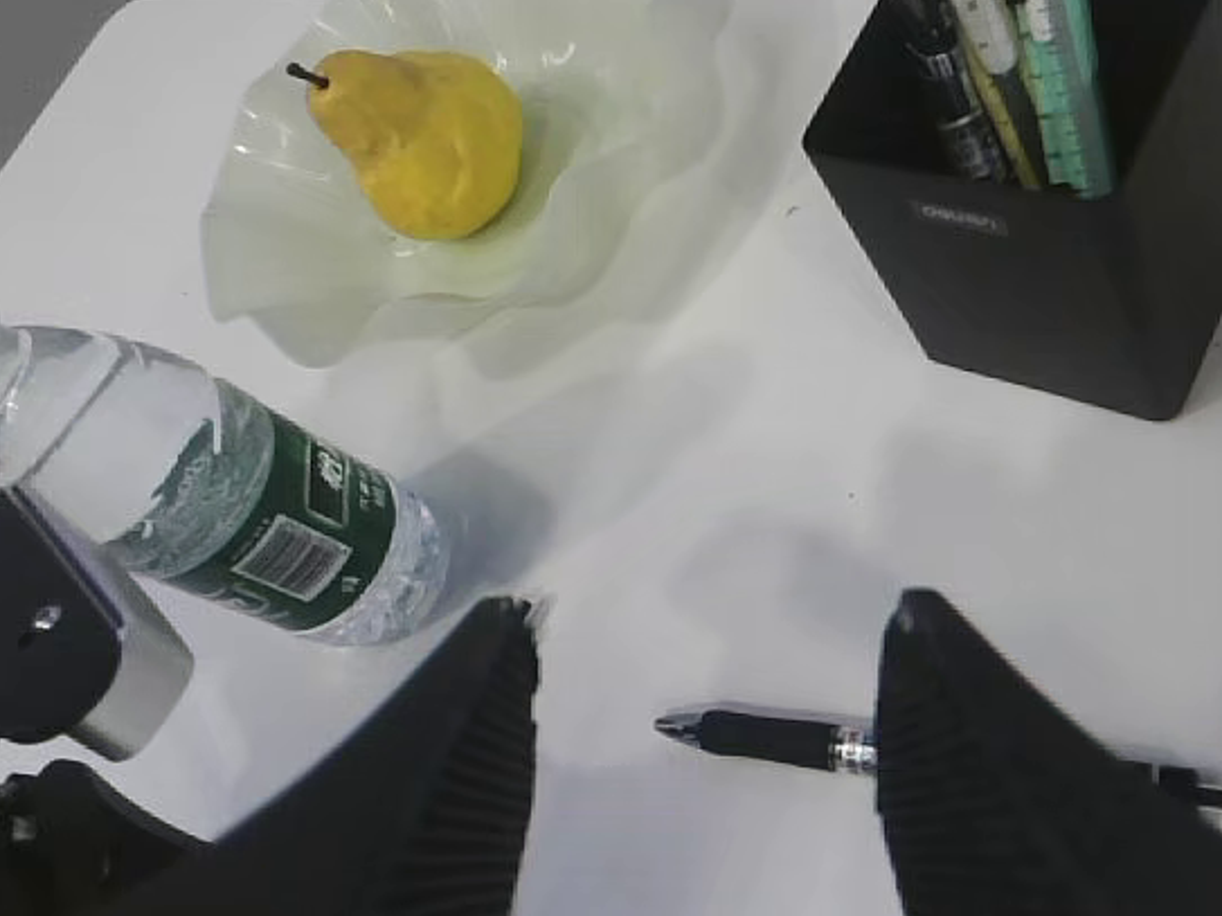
Q1. Planning a pinch grasp on the yellow pear: how wide is it? No need to be exact. Spell it out.
A1. Seventy millimetres

Q2. Which is nearer to the camera, would you say: the yellow pear or the black pen holder?
A2. The black pen holder

